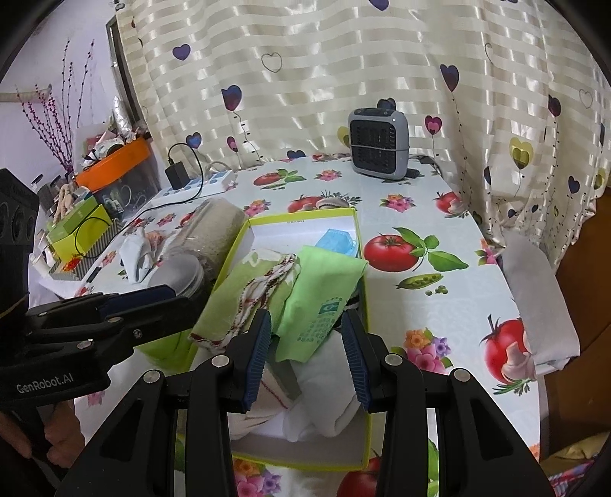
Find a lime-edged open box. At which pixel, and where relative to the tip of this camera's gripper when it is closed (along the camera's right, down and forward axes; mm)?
[302,218], offset (-3, -88, 184)

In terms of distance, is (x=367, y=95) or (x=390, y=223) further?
(x=367, y=95)

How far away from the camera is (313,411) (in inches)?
5.19

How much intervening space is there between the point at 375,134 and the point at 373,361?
1.284 ft

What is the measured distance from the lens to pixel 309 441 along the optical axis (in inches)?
5.45

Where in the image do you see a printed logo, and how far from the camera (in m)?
[329, 308], 0.175 m

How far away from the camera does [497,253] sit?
47.0 cm

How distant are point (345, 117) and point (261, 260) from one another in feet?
1.435

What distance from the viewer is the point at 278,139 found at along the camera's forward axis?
0.537m

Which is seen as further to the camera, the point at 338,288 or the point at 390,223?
the point at 390,223

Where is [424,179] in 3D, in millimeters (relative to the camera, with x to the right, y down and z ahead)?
(232, -148, 395)

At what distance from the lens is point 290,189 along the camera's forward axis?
17.60 inches

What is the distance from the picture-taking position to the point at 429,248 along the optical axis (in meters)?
0.263

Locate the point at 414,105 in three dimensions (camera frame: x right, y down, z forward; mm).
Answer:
(253, -346, 412)

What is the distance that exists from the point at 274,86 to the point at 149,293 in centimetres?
49.9

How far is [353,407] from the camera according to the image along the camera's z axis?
129 millimetres

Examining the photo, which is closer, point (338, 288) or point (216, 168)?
point (338, 288)

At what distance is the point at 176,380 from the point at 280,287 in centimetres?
12.8

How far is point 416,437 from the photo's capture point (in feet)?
0.140

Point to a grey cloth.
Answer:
[535,298]
